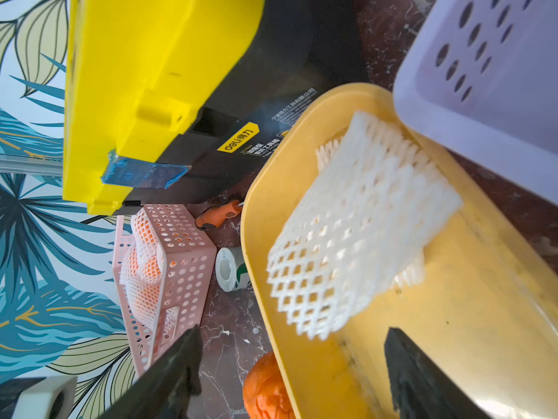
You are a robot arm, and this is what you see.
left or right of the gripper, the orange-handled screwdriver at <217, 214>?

Left

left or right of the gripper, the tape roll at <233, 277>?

Left

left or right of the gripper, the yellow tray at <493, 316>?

Right

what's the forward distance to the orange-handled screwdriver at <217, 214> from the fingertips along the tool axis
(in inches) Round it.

9 inches

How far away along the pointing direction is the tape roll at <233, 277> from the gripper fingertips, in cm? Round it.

17 centimeters

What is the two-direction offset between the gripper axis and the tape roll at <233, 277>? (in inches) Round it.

Left by 3 inches / down by 5 inches

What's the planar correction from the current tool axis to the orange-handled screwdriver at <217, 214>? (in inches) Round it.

Left by 4 inches / down by 3 inches

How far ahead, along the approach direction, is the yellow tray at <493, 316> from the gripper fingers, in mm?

35 millimeters

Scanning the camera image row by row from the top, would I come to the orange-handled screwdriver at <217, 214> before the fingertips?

Yes

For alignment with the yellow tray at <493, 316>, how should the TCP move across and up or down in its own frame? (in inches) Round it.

Right by 5 inches / down by 1 inch

